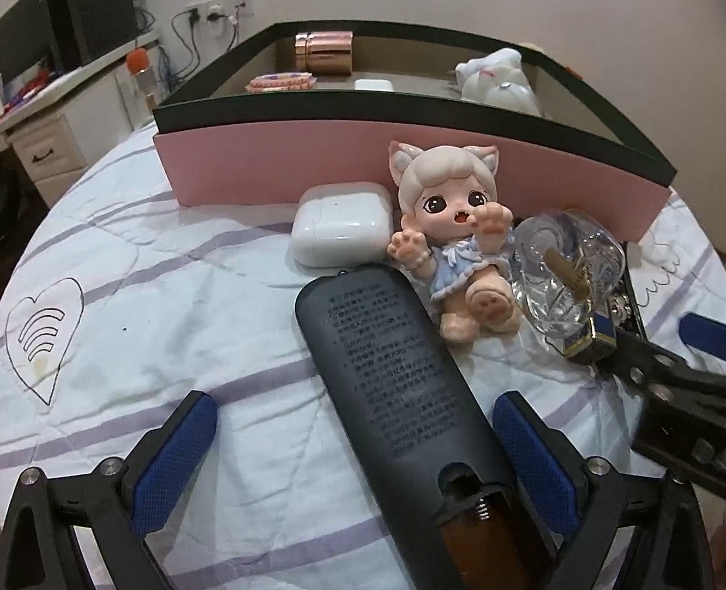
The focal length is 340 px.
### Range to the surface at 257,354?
112 millimetres

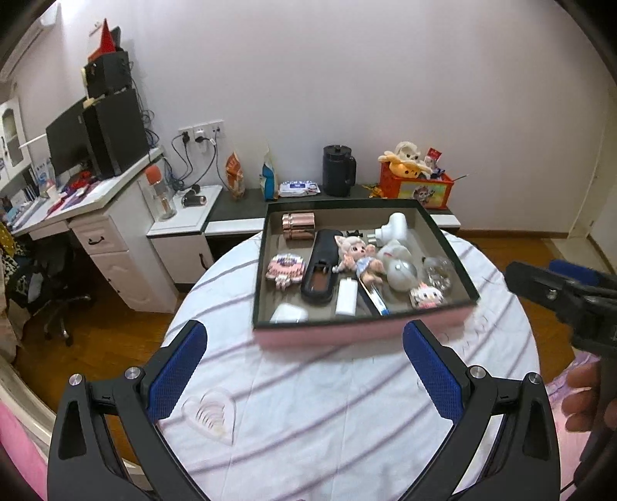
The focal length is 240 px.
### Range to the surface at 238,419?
204 millimetres

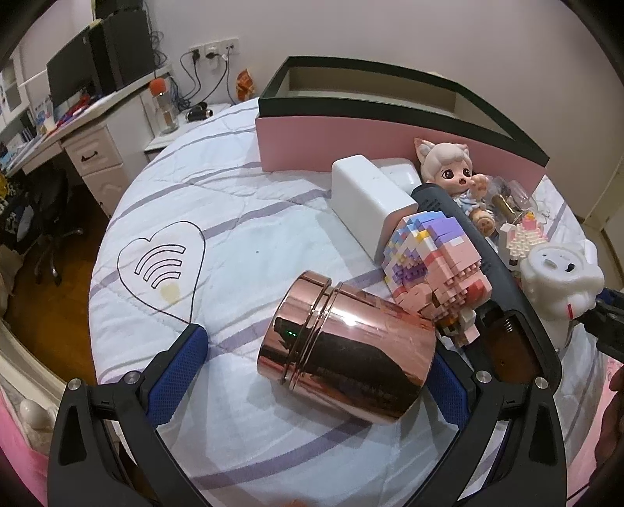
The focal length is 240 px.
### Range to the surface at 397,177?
147 millimetres

